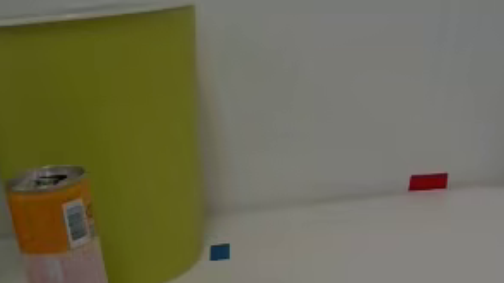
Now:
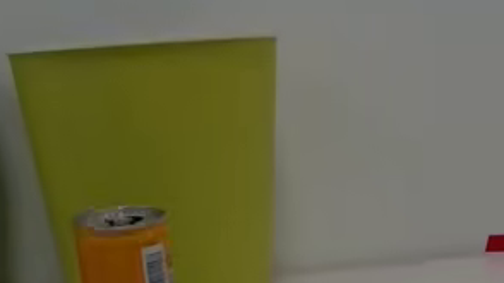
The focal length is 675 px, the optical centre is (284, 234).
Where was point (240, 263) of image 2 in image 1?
[168, 209]
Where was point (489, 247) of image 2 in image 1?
[411, 186]
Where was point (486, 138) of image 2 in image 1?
[405, 86]
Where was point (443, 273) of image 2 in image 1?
[364, 211]
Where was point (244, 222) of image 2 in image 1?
[169, 172]
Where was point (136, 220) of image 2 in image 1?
[59, 179]
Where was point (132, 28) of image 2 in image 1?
out of view
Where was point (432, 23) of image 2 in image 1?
out of view
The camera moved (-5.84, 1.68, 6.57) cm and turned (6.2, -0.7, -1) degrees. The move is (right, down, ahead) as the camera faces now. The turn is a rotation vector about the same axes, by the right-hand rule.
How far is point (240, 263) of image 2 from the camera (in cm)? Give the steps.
In image 1: (168, 209)
Lens distortion: small
Without the rotation = (168, 209) rotated by (-6.2, 0.7, 1) degrees = (176, 280)
Shift in x = 176 - 240 = -64 px
Pixels from centre = 176 - 284 = -108 px
Depth = (focal length · move right - pixels from centre · move ahead) / shift = (675 · (-5.84) - (-108) · 6.57) / (-64) = (-3942 - (-709.56)) / (-64) = -3232.44 / (-64) = 50.5 cm
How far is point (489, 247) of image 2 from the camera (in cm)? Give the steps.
In image 1: (411, 186)
Lens distortion: small
Without the rotation = (411, 186) rotated by (-6.2, 0.7, 1) degrees = (420, 261)
Shift in x = 420 - 489 = -69 px
Pixels from centre = 420 - 284 = 136 px
Depth = (focal length · move right - pixels from centre · move ahead) / shift = (675 · (-5.84) - 136 · 6.57) / (-69) = (-3942 - 893.52) / (-69) = -4835.52 / (-69) = 70.1 cm
